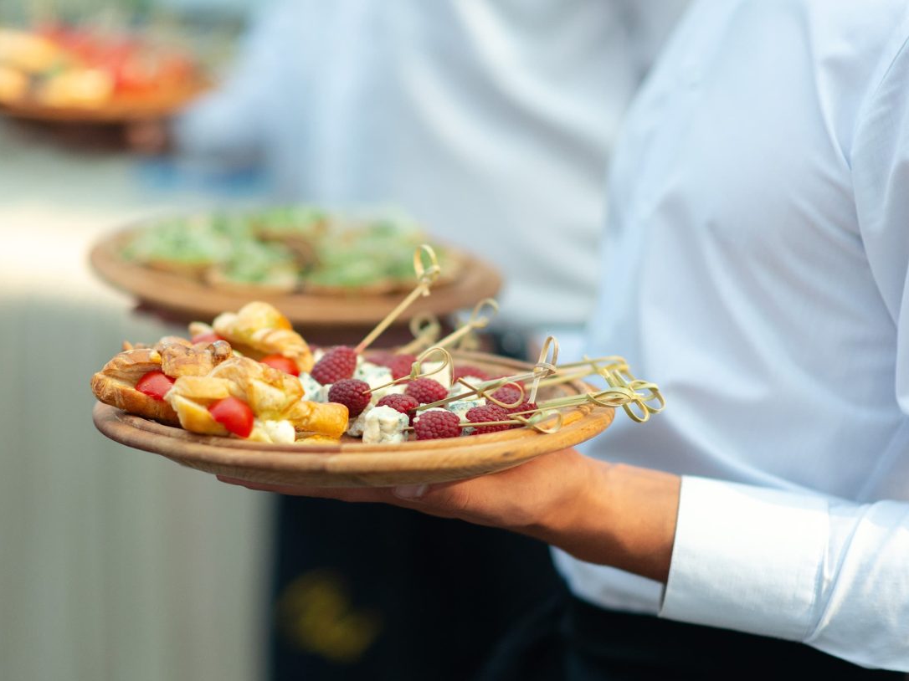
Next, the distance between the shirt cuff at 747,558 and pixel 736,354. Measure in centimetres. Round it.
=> I get 12 cm.
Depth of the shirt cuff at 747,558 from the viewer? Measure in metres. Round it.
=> 0.93 m.
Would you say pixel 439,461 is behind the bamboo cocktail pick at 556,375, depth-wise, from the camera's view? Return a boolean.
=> false
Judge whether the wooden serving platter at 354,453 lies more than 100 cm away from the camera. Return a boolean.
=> false
